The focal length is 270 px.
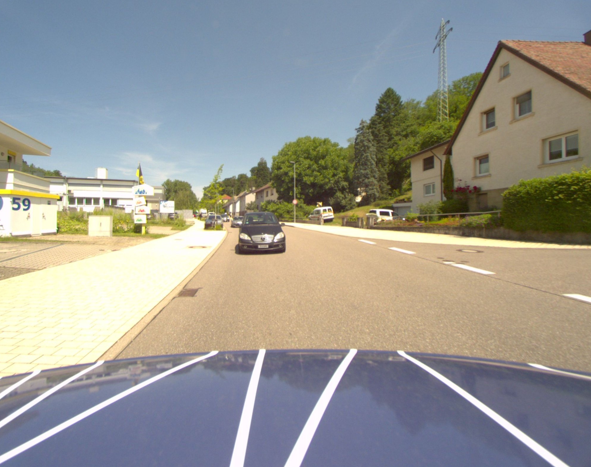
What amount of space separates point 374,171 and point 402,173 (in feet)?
18.6

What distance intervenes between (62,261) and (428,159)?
1180 inches

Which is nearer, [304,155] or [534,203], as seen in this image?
[534,203]

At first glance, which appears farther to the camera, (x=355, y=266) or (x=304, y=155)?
(x=304, y=155)

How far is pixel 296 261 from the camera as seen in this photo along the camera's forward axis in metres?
9.12

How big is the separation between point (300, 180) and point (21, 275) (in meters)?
38.2

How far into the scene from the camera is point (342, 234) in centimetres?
1848

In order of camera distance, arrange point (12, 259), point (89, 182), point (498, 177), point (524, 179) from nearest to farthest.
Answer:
point (12, 259)
point (524, 179)
point (498, 177)
point (89, 182)

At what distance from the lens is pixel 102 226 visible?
1323 centimetres

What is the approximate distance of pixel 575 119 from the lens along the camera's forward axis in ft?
44.5

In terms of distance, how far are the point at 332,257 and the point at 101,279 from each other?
7.06 meters

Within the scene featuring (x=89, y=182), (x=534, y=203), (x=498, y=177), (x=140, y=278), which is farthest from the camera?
(x=89, y=182)

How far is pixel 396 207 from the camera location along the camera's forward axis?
3364 cm

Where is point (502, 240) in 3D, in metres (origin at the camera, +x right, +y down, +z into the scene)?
(9.31, 0.26, 13.72)

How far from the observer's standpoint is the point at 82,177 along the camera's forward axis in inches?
1537

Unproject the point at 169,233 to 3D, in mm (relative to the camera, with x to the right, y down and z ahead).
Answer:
(-9691, -33, 19516)

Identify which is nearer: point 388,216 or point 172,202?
point 388,216

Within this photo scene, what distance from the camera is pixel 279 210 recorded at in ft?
136

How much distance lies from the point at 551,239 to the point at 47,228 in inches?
905

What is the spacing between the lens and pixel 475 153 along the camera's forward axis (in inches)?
750

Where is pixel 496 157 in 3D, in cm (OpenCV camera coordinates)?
(1182, -463, 1757)

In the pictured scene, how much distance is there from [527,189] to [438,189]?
14829 millimetres

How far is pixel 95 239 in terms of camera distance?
12.9 m
